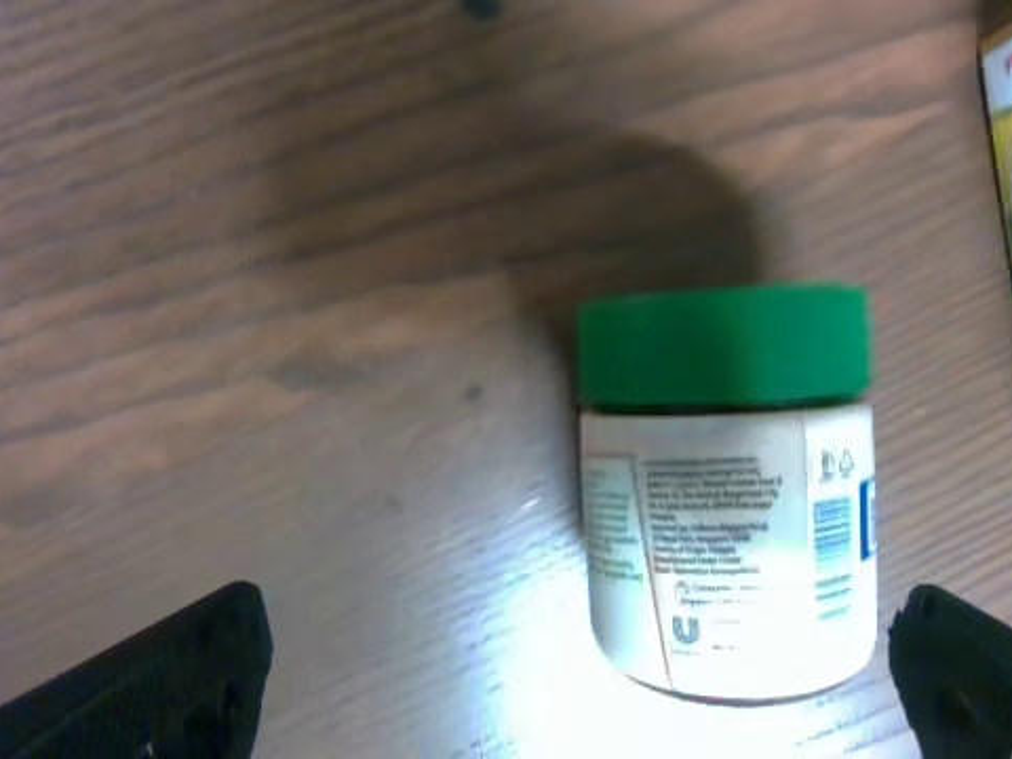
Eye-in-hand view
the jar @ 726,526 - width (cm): 6
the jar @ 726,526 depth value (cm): 13
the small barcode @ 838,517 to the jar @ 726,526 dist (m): 0.02
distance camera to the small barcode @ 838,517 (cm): 14
